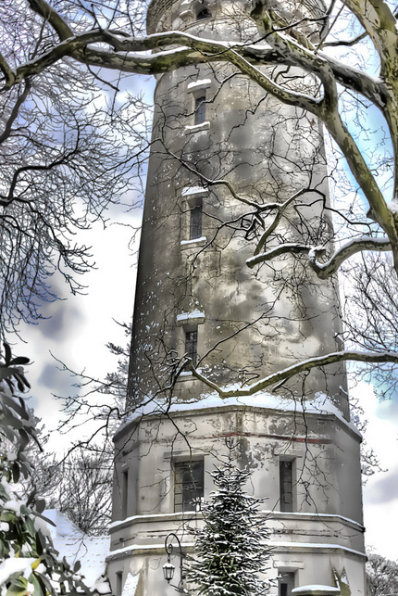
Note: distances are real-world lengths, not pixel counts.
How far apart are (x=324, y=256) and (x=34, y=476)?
589 centimetres

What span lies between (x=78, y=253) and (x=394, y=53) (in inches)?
171

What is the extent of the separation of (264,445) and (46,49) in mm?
15450

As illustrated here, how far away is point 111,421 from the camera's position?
26035mm

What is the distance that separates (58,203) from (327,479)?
14.3 meters

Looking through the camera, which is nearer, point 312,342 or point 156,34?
point 156,34

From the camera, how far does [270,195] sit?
73.5 ft

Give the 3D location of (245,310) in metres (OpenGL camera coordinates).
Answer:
(1.36, -0.35, -23.84)

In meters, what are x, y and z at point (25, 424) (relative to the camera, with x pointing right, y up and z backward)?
(-0.67, -0.49, -3.17)

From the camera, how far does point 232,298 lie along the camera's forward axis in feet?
78.9

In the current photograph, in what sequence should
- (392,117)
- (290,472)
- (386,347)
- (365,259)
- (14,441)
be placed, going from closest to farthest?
(14,441), (392,117), (386,347), (365,259), (290,472)

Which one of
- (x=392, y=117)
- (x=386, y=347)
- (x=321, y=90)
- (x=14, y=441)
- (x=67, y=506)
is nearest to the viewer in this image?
(x=14, y=441)

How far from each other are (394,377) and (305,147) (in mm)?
12096

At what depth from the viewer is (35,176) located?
11165 mm

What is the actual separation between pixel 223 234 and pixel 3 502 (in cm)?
2122

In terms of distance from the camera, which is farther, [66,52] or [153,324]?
[153,324]

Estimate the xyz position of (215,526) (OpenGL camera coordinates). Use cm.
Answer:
(32, -444, -1589)

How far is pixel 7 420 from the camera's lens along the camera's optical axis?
2969 mm

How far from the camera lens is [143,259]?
84.9 ft

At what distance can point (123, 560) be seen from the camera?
74.2 feet

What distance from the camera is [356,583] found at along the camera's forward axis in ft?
75.0

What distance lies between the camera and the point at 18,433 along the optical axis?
10.5 feet

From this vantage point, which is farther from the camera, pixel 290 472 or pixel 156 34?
pixel 290 472
